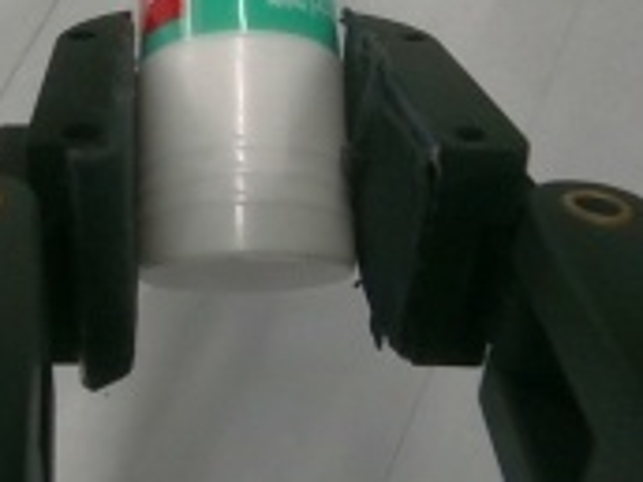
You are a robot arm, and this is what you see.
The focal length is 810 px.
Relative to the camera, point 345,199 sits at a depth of 9 cm.
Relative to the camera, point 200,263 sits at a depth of 8 cm.
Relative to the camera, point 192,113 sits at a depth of 8 cm.
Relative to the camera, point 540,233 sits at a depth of 7 cm.
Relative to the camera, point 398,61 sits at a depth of 9 cm.
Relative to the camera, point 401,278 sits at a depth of 8 cm.
